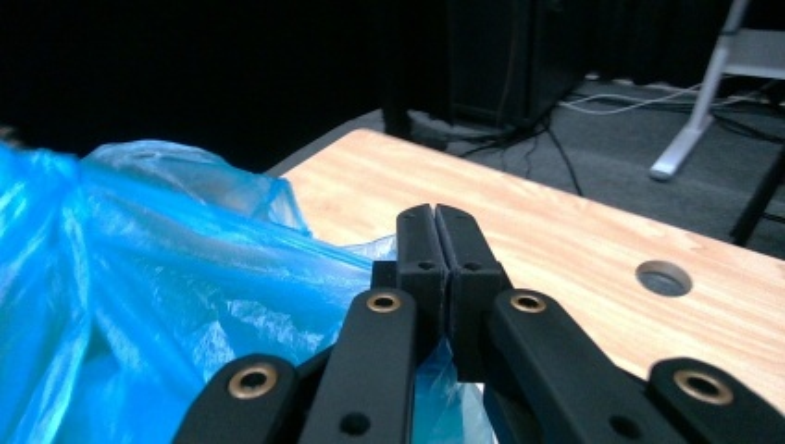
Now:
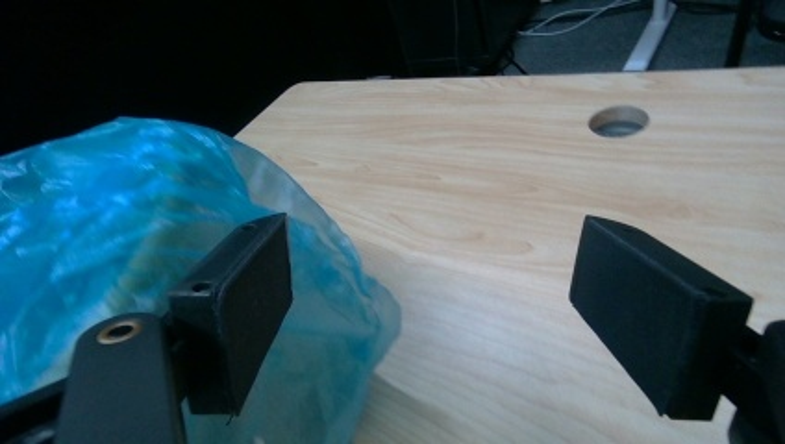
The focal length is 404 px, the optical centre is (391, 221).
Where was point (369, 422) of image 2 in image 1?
out of view
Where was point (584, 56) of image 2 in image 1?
[617, 143]
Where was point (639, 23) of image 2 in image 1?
[675, 125]
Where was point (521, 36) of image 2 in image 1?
[561, 106]
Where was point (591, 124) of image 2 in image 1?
[637, 271]
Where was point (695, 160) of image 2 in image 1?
[728, 343]
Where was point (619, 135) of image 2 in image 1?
[662, 293]
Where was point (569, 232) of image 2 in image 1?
hidden
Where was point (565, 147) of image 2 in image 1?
[612, 289]
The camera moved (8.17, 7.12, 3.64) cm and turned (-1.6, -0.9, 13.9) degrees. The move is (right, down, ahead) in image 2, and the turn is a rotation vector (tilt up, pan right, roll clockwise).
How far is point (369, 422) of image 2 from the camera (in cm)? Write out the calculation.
Same point in image 1: out of view, so can't triangulate
Depth ≈ 26.2 cm
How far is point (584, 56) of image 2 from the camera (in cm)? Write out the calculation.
Same point in image 1: (617, 143)
Lens distortion: small
With the camera's turn undone = (617, 143) rotated by (1.6, 0.9, -13.9) degrees = (600, 77)
Disparity in y = 77 - 56 = 21 px
Pixels from centre = 77 - 221 = -144 px
Depth = (focal length * move down - pixels from centre * move ahead) / disparity = (404 * 7.12 - (-144) * 3.64) / 21 = (2876.48 - (-524.16)) / 21 = 3400.64 / 21 = 161.9 cm
